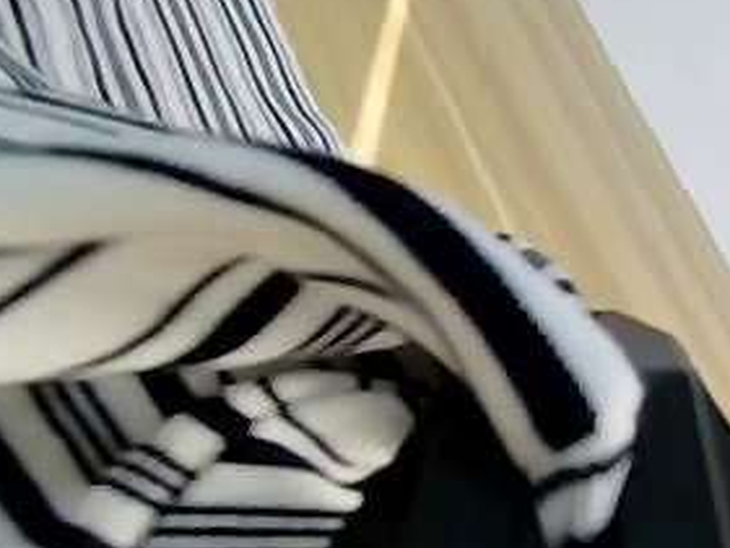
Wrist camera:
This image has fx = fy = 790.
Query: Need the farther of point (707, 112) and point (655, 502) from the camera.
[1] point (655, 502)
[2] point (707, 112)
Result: [2]
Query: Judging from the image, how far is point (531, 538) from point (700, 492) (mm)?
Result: 14 mm
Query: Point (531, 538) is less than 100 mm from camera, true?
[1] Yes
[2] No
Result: [1]
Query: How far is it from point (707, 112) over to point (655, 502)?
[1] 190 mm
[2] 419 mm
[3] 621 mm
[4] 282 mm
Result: [3]
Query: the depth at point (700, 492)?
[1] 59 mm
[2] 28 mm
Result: [1]
